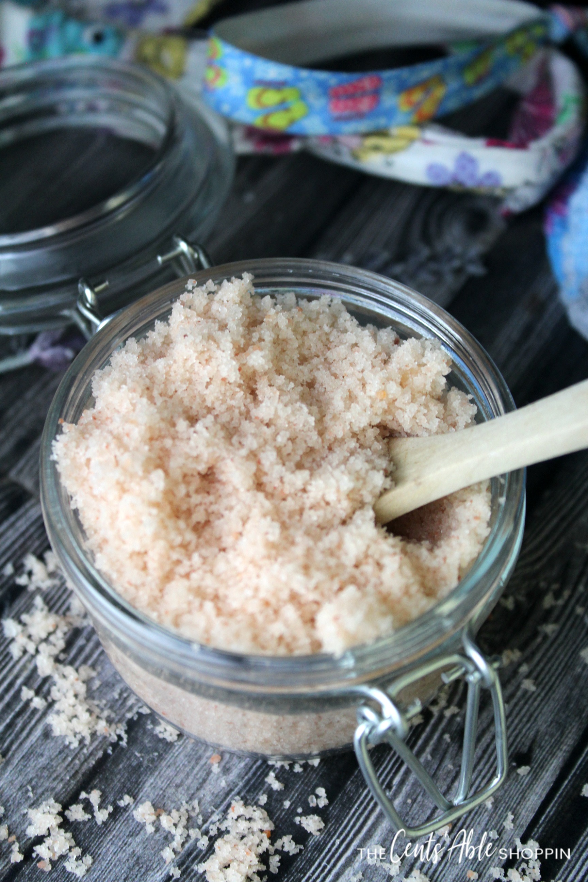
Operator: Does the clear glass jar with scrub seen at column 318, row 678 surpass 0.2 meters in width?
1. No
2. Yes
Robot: 1
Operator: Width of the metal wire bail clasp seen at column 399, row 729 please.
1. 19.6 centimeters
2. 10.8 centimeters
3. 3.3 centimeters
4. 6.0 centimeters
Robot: 3
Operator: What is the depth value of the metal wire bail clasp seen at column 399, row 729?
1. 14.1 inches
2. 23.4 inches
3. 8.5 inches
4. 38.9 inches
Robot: 3
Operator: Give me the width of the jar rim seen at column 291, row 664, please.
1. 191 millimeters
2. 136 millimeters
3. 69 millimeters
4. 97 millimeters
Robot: 4
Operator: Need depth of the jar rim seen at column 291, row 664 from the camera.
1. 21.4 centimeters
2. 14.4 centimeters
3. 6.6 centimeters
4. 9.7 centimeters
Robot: 1
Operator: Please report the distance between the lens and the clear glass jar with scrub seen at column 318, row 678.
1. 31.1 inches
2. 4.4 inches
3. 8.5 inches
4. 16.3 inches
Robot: 3
